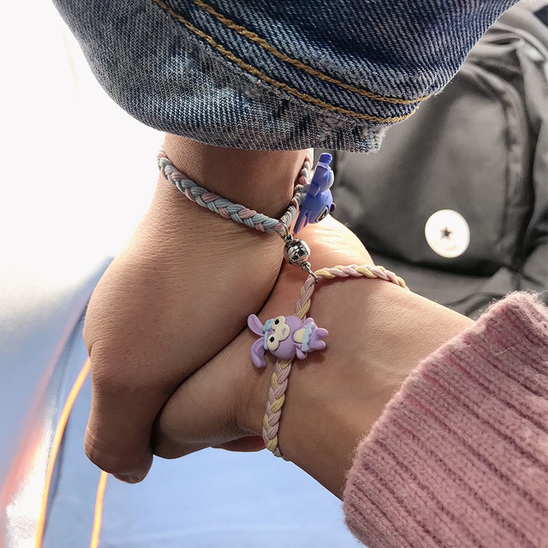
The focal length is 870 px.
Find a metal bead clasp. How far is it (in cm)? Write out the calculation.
Pixel: (296, 252)
Edge pixels: (281, 222), (316, 282)
Size in pixels = sqrt((316 - 281)^2 + (282 - 222)^2) = 69 px
Real size ≈ 2.3 cm
Depth = focal length * real size / size in pixels = 870 * 2.3 / 69 = 29.0 cm
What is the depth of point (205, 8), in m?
0.212
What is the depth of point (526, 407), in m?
0.227
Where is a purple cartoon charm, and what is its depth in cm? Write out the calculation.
Pixel: (285, 338)
Edge pixels: (253, 342), (327, 335)
Size in pixels = sqrt((327 - 253)^2 + (342 - 335)^2) = 74 px
Real size ≈ 2.3 cm
Depth = focal length * real size / size in pixels = 870 * 2.3 / 74 = 27.0 cm
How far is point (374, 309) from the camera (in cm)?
27.2
